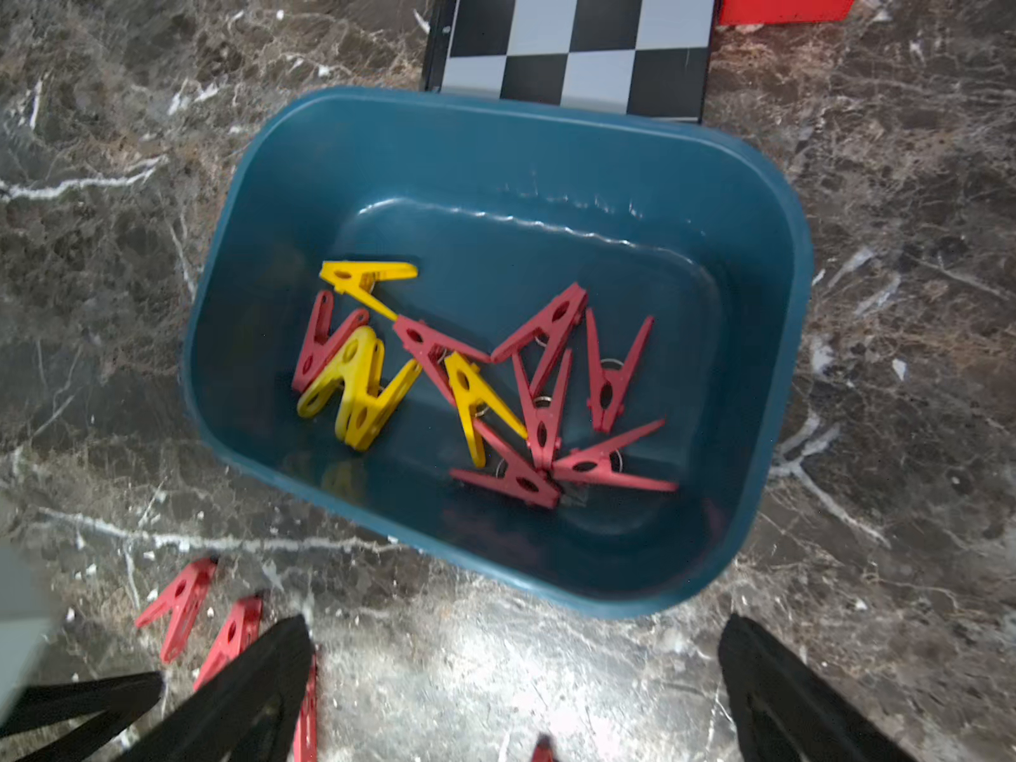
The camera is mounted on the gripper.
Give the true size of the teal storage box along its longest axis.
24.4 centimetres
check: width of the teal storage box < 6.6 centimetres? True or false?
False
